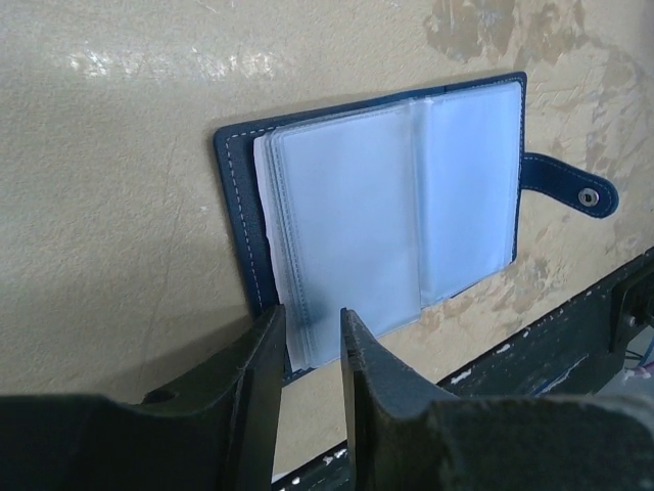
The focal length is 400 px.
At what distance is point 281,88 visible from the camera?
0.132 meters

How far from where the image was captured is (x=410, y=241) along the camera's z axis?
17.1cm

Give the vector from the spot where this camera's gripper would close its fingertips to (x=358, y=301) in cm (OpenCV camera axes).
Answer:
(1.8, -0.3, 1.5)

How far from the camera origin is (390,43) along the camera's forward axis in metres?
0.152

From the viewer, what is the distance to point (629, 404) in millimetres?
33

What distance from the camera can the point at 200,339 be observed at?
0.456 feet

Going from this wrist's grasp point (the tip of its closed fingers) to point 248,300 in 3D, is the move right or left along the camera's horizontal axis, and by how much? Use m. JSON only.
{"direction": "left", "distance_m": 0.023}

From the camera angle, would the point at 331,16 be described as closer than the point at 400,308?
Yes

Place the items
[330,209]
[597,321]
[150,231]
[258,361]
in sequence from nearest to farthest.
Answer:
[258,361] → [150,231] → [330,209] → [597,321]

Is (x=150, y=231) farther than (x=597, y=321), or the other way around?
(x=597, y=321)

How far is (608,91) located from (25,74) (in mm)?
308

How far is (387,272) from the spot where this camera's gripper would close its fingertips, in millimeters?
39

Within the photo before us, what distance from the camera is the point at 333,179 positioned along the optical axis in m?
0.141

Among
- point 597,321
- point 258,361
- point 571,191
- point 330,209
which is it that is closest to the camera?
point 258,361

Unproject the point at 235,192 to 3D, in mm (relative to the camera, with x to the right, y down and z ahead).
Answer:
(-31, -18, 127)

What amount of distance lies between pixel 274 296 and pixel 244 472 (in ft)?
0.239

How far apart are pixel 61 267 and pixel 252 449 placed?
0.074 metres

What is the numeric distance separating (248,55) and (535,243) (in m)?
0.213

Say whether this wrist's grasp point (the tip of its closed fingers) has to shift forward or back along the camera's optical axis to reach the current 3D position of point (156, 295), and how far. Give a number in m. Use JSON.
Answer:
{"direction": "back", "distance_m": 0.022}

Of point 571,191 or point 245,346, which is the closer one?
point 245,346

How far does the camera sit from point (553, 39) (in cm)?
20.9

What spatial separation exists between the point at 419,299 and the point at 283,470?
0.099m

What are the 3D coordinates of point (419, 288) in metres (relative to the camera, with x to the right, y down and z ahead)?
(0.040, 0.019, 0.184)

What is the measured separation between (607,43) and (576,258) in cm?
14.4

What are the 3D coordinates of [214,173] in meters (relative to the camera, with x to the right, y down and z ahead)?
(-0.038, -0.024, 0.126)

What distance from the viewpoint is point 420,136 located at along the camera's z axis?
159 mm

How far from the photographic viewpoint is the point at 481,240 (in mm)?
198
